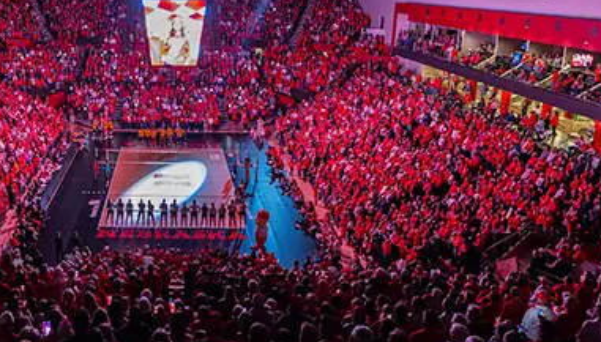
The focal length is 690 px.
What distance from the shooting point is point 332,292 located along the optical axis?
35.8ft

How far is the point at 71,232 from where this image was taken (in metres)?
18.9

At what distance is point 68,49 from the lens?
36315 mm

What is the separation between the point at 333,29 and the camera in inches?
1496

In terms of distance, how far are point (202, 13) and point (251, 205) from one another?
54.0 ft

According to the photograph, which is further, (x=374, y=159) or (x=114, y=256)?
(x=374, y=159)

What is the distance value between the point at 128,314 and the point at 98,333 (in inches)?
62.4

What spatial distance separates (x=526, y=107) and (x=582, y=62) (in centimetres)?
256

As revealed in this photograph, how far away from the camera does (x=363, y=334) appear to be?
5557 mm

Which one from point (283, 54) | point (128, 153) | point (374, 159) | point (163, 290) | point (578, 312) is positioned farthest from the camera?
point (283, 54)

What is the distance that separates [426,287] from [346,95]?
20.0 meters

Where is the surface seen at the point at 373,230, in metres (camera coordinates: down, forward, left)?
(1.54, 18.37, -1.75)

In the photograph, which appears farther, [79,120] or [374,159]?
[79,120]

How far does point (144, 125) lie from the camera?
99.5 feet

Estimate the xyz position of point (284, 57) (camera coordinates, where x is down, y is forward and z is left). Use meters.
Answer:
(-6.08, 37.23, 1.00)

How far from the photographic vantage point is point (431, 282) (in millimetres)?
11617

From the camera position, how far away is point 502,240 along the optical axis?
1597 centimetres

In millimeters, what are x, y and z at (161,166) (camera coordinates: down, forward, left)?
(-180, 25627, 5314)

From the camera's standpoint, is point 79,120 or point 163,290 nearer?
point 163,290

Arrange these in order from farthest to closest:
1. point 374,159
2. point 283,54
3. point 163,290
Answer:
point 283,54 > point 374,159 > point 163,290

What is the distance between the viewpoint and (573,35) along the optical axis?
68.0ft

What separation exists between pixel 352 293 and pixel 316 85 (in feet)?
76.8

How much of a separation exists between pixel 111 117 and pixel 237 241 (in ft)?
44.7
